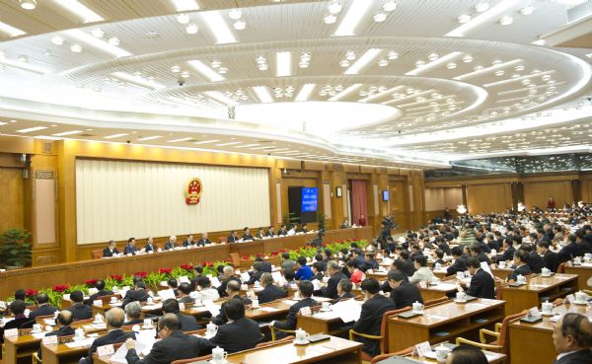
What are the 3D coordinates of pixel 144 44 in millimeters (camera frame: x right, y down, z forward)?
(-2302, -2085, 7453)

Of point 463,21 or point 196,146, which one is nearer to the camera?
point 463,21

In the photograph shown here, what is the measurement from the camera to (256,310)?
21.5 ft

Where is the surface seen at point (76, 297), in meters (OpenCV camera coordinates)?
(-3.28, 1.72, 7.32)

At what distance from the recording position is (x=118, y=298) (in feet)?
28.4

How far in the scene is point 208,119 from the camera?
1330 cm

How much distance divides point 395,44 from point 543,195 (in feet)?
102

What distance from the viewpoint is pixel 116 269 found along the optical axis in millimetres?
12078

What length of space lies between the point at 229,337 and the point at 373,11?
4546mm

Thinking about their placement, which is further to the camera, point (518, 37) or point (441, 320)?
point (518, 37)

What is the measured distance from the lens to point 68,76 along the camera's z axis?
9359mm

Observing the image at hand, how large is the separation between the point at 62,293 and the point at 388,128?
12.3m

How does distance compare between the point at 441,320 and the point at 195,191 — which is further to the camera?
the point at 195,191

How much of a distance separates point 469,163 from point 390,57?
28.6 meters

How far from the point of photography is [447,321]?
198 inches

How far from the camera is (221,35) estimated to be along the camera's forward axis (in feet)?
23.8

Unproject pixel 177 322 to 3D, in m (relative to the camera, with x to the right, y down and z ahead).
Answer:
(-1.05, 1.24, 4.33)

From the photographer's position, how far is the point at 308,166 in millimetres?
23938

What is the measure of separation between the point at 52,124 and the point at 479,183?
29999mm

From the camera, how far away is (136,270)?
12516mm

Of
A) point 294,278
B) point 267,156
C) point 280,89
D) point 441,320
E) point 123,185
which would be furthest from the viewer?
point 267,156

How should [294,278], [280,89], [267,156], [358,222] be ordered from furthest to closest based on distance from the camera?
[358,222], [267,156], [280,89], [294,278]

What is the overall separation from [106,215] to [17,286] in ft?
17.4
